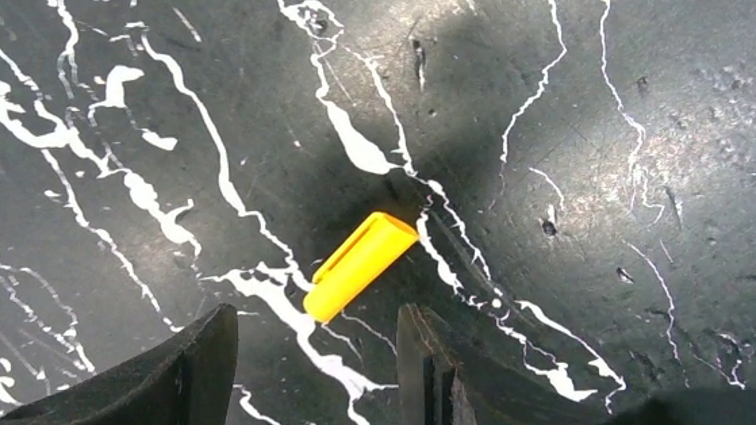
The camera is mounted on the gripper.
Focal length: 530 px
The maximum extent of the yellow cap is roughly 0.042m.
The true width of the yellow cap is 0.015m.
Along the camera's viewing axis, the yellow cap is 0.158m out.
